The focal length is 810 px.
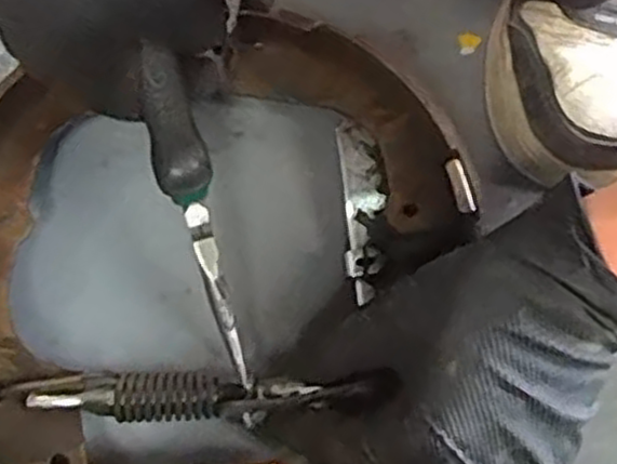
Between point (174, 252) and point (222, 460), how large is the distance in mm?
101

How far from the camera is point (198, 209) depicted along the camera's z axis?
1.111 feet

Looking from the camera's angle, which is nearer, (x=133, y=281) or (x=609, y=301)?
(x=609, y=301)

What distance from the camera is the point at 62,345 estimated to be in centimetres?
39.9

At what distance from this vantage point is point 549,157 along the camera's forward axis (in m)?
0.403

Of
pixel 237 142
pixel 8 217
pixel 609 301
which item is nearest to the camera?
pixel 609 301

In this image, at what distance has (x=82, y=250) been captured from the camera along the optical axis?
1.354ft

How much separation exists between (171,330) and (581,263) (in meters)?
0.200

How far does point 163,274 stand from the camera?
1.346ft

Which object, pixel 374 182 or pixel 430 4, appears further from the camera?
pixel 430 4

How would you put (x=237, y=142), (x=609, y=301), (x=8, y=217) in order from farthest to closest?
(x=237, y=142), (x=8, y=217), (x=609, y=301)

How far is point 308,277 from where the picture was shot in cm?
42.0

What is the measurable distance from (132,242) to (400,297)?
15.2cm

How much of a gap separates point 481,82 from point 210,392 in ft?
0.725

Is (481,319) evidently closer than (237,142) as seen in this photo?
Yes

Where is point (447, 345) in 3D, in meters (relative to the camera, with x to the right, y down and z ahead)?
(0.052, 0.041, 0.311)

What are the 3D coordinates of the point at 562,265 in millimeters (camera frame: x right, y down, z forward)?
(93, 12, 304)

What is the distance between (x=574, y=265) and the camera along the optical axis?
302mm

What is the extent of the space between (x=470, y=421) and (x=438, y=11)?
9.63 inches

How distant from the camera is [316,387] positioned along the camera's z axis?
1.188ft

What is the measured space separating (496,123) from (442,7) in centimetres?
7.9

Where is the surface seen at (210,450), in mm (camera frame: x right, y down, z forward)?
(-46, 100, 389)

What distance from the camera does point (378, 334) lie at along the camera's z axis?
0.331 metres
